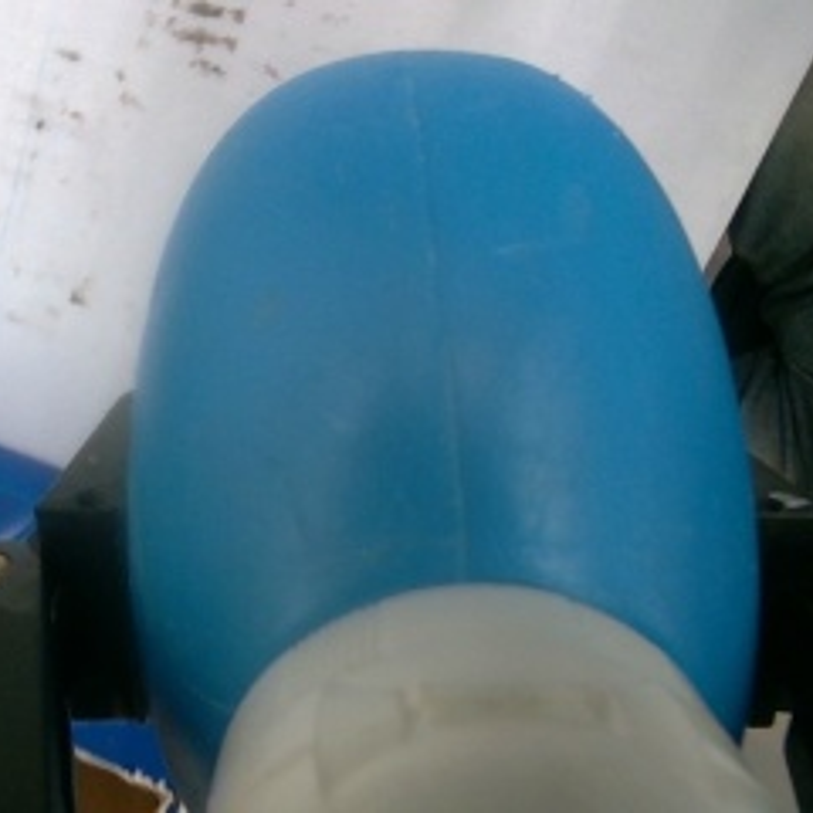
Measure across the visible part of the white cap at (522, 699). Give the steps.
Physical span ≈ 3.4 cm
Opposite edges: (245, 699), (699, 699)
Apparent span = 699 - 245 = 454 px
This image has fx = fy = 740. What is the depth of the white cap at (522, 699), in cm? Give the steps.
Depth = focal length · physical span / apparent span = 740 · 3.4 / 454 = 5.5 cm
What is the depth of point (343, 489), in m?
0.067
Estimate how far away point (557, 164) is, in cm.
7.8
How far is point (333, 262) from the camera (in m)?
0.073
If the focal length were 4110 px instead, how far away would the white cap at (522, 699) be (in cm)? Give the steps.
Depth = focal length · physical span / apparent span = 4110 · 3.4 / 454 = 30.8 cm
